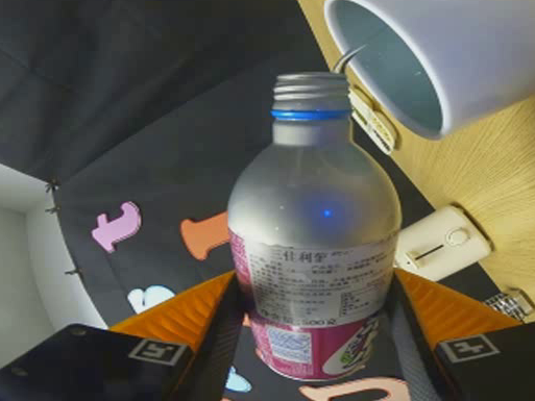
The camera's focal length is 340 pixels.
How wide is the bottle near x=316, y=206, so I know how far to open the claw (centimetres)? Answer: 5.7cm
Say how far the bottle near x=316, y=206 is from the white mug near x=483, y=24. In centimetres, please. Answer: 7.8cm
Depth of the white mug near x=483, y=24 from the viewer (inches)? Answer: 3.1in
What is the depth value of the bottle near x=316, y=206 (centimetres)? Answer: 9.9cm
